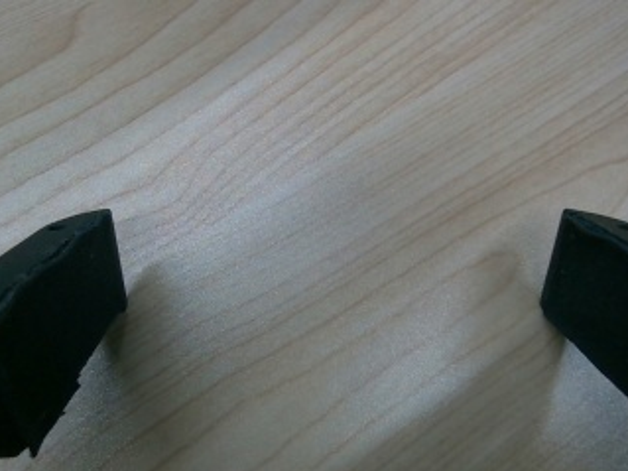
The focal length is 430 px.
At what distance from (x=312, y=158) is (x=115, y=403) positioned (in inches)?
2.85

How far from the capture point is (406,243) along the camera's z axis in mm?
103

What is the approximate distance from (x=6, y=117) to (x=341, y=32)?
97 mm

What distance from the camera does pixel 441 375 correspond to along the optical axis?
0.303 ft

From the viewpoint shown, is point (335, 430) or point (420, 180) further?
point (420, 180)

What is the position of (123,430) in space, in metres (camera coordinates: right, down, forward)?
(-0.039, 0.040, 0.086)

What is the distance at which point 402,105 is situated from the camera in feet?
0.390

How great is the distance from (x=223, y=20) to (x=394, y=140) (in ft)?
0.212

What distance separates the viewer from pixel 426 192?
0.357 ft

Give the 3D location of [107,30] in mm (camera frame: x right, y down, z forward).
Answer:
(-62, -61, 125)

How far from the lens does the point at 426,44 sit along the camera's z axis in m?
0.128

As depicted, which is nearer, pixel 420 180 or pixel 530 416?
pixel 530 416

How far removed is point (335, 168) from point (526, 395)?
6.7 cm

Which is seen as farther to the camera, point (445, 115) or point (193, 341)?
point (445, 115)

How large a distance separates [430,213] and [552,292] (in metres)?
0.032

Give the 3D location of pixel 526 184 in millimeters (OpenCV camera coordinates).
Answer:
(55, -13, 111)

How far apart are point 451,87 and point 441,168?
27 mm

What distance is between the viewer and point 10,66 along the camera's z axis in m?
0.119

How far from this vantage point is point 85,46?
12.3cm

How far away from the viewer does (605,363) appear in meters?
0.074

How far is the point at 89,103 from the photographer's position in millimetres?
115
